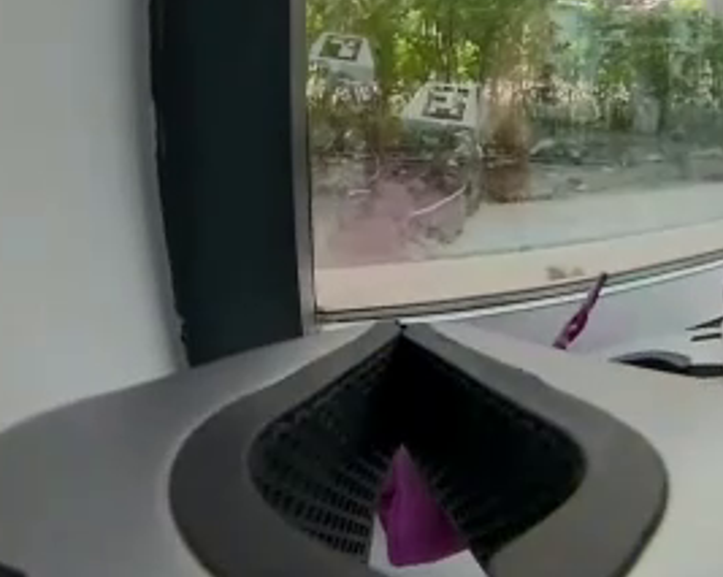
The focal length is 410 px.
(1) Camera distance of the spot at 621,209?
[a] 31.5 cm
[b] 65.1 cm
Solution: [a]
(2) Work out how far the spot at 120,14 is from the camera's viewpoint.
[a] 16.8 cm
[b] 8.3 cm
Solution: [b]
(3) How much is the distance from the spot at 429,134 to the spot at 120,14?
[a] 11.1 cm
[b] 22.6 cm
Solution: [b]
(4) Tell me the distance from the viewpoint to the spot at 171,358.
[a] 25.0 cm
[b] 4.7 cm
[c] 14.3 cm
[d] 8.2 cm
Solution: [c]
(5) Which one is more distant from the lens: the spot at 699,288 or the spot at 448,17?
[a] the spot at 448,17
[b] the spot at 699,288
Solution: [b]
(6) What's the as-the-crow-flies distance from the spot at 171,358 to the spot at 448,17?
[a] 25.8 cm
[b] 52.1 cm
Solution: [a]
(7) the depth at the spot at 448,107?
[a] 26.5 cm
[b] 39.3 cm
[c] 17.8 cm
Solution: [a]
